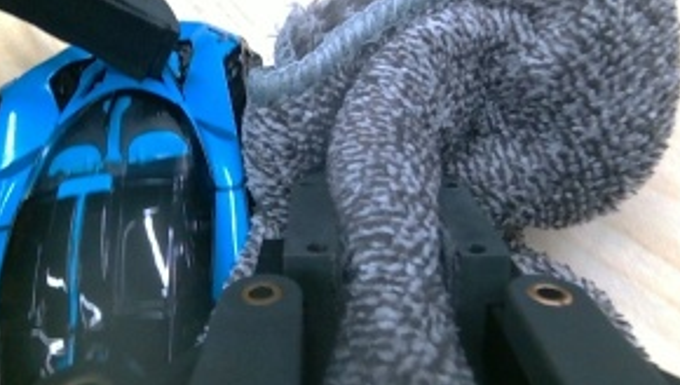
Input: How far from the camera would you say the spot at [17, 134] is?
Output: 116 mm.
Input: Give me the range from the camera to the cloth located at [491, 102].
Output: 88 mm.
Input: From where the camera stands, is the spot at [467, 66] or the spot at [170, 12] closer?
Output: The spot at [467, 66].
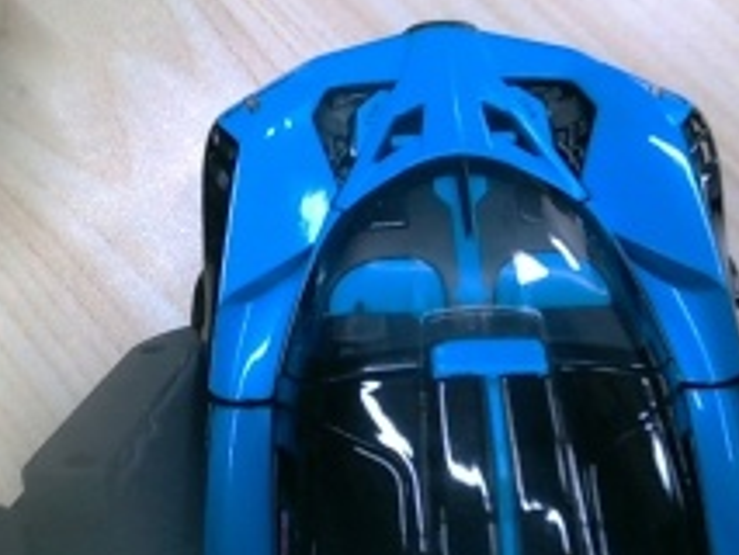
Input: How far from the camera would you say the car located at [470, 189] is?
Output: 85 mm.
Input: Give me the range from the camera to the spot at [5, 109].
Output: 136 mm.
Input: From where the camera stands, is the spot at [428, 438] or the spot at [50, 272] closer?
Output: The spot at [428, 438].
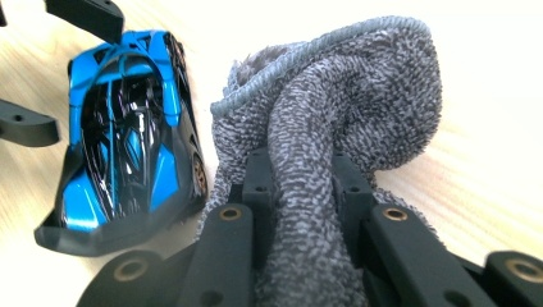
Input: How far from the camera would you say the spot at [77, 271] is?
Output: 141 mm.
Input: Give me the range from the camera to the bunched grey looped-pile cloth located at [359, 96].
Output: 86 mm.
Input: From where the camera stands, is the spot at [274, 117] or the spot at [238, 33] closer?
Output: The spot at [274, 117].
